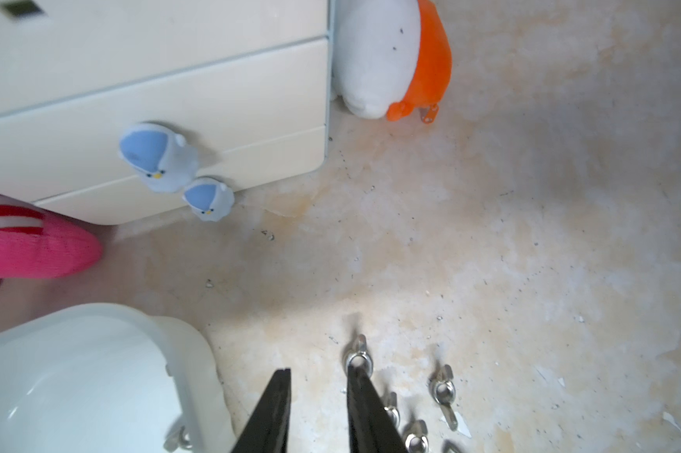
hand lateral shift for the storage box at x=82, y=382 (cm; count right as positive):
-16.3
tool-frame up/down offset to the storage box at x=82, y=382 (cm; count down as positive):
7.5
